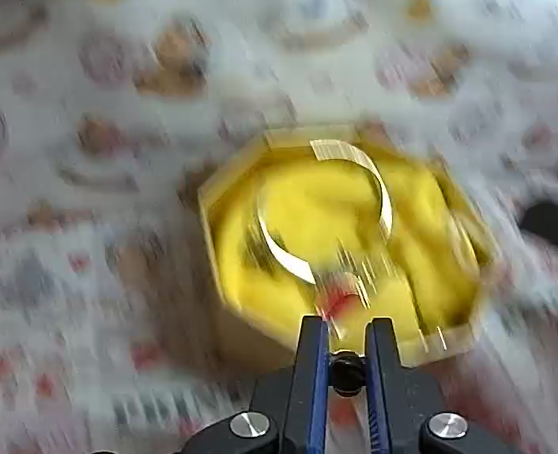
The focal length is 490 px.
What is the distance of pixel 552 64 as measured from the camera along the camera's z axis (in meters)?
0.229

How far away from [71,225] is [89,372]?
0.263 feet

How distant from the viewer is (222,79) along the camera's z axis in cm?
19.8

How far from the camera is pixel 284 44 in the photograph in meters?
0.193

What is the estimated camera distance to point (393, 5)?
0.619ft

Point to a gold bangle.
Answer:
(326, 207)

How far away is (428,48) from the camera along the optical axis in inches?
8.36

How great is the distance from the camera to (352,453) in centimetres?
16.8

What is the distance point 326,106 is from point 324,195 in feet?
0.139

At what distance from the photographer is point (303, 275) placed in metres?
0.198

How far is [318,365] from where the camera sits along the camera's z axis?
101 mm

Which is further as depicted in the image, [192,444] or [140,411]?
[140,411]

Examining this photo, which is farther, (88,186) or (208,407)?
(88,186)

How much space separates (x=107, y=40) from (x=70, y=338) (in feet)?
0.398

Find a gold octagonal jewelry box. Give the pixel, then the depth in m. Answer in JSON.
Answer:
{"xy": [256, 332], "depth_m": 0.164}

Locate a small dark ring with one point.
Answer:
[345, 372]

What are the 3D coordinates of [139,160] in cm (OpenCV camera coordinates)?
(-6.5, -3.0, 21.9)

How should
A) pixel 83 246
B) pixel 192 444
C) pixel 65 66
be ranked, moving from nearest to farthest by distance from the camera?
pixel 192 444 → pixel 65 66 → pixel 83 246

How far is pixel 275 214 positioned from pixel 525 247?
141mm

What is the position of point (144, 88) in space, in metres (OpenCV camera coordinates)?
(-0.057, -0.056, 0.190)
